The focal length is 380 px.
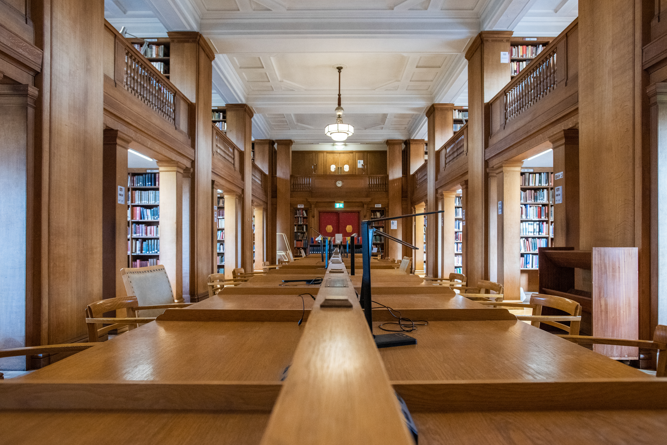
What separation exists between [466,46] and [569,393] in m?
7.33

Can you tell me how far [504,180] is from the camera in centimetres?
627

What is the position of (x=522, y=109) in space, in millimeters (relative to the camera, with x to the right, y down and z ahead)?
(2688, -1600, 5499)

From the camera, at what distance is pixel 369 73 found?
28.7 feet

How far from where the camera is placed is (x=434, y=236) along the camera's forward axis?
33.7 feet

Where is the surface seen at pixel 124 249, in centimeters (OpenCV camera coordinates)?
(-254, 33, 465)

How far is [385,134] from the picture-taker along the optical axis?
1342 centimetres

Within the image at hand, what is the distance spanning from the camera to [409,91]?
9.72 m

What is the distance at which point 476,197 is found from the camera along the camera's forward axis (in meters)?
6.96

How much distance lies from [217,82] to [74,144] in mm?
5611

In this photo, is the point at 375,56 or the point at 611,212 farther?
the point at 375,56

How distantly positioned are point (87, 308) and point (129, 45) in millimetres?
3713

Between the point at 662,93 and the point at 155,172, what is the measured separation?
8316mm

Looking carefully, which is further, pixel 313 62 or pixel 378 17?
pixel 313 62

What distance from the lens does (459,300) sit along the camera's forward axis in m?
2.45

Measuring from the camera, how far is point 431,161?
9994 mm

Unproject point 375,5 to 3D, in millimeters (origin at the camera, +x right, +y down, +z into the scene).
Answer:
(701, -3594, 6412)

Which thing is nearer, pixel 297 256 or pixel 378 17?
pixel 378 17

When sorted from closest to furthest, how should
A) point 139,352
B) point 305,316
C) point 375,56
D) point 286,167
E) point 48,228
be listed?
point 139,352 < point 305,316 < point 48,228 < point 375,56 < point 286,167

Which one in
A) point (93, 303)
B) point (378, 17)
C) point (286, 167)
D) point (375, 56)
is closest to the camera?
point (93, 303)

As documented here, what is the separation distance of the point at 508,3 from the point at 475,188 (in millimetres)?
2915

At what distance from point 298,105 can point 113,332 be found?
291 inches

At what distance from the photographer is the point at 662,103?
314 cm
